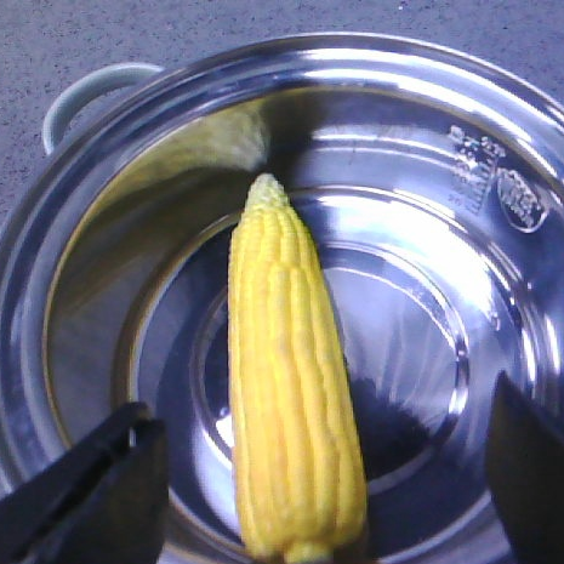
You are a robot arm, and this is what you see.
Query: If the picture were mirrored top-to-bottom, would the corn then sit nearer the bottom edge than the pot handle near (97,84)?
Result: No
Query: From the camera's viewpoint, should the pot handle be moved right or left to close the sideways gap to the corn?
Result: Right
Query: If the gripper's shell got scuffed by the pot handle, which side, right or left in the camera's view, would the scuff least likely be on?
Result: Right
